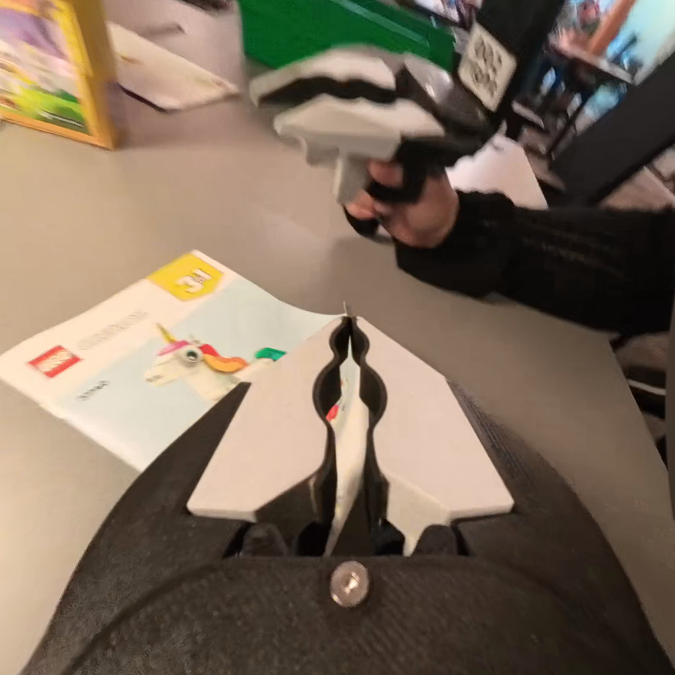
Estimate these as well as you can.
**Is the spot at (182, 531) in front of the spot at (642, 602), as seen from the camera?
(A) Yes (B) No**
(A) Yes

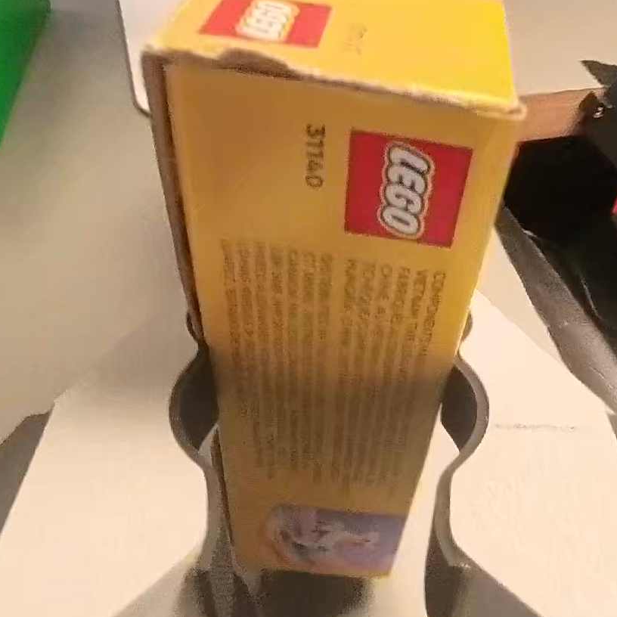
**Is the spot at (356, 435) in front of the spot at (605, 328), as seen from the camera?
(A) No (B) Yes**
(B) Yes

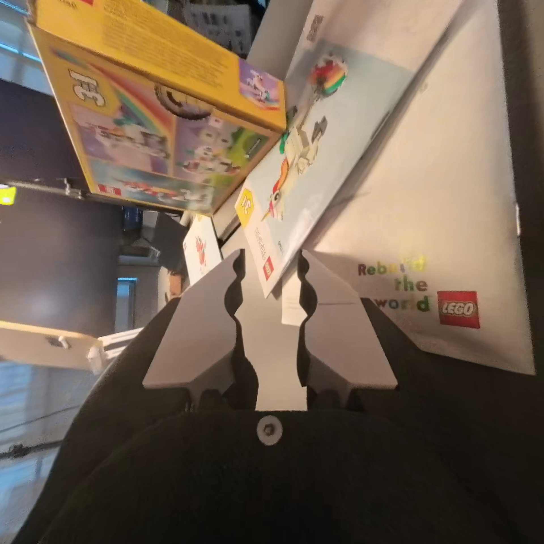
**Is the spot at (121, 49) in front of the spot at (543, 213), as seen from the camera?
(A) Yes (B) No**
(B) No

